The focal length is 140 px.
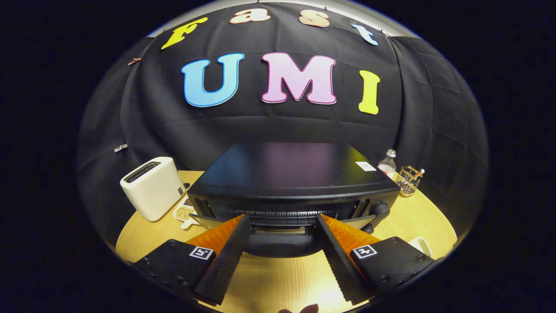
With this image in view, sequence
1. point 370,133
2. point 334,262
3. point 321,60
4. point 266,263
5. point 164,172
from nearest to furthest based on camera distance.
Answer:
1. point 334,262
2. point 266,263
3. point 164,172
4. point 321,60
5. point 370,133

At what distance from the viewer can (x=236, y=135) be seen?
658 mm

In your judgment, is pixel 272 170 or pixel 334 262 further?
pixel 272 170

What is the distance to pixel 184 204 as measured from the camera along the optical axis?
0.360 meters

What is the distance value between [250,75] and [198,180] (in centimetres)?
58.7

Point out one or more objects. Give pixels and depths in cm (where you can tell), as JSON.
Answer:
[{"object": "wire basket", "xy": [408, 181]}, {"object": "clear plastic bottle", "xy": [387, 162]}, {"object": "small white dish", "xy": [184, 213], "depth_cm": 32.7}, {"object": "round wooden table", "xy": [425, 217]}, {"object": "knob", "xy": [382, 209], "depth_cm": 17.6}, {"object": "white slot toaster", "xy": [152, 187]}]

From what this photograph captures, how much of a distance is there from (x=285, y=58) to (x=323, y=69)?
0.197m

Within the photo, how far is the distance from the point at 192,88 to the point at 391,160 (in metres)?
0.901

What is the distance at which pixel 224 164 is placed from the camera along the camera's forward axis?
26.4cm

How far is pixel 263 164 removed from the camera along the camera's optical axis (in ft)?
0.841

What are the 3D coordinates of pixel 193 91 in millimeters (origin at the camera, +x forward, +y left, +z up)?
(518, 442, 404)

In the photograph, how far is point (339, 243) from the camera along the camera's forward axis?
0.083 metres

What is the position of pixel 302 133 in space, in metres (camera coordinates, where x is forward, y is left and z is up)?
(0.681, -0.100, 0.160)

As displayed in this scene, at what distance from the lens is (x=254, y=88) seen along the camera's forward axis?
0.563 metres

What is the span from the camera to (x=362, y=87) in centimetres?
57.6

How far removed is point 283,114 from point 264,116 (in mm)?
88

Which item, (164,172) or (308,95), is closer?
(164,172)

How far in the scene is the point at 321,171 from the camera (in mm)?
231
